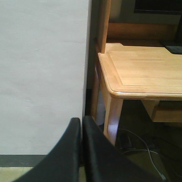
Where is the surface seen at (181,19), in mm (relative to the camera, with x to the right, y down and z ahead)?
(421, -336, 890)

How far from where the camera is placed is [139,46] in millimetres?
892

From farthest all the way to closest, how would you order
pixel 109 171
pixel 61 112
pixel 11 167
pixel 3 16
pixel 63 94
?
pixel 11 167 → pixel 61 112 → pixel 63 94 → pixel 3 16 → pixel 109 171

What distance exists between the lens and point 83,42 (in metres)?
0.74

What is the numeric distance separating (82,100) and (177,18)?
66.1cm

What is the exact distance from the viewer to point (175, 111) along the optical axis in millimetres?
590

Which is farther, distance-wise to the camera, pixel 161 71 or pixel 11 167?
pixel 11 167

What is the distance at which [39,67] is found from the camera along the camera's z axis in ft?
2.58

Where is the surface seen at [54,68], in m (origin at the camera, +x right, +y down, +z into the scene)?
(-0.156, -0.098, 0.793)

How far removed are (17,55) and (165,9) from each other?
0.63m

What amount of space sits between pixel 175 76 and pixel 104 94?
242mm

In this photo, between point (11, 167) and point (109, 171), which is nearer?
point (109, 171)

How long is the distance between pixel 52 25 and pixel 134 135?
3.491 feet

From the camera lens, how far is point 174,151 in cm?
135.5

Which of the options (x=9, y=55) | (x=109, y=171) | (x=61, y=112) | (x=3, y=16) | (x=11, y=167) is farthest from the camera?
(x=11, y=167)

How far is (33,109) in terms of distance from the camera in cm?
90.6

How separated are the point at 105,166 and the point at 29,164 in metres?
1.19

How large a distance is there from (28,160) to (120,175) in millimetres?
1170

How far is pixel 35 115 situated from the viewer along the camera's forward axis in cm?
92.6

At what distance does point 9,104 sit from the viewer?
87.6 cm

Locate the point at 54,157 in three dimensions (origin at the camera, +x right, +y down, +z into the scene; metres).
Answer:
(-0.014, 0.026, 0.074)

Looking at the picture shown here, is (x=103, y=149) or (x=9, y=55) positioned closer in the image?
(x=103, y=149)

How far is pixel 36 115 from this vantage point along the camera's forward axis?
36.49 inches
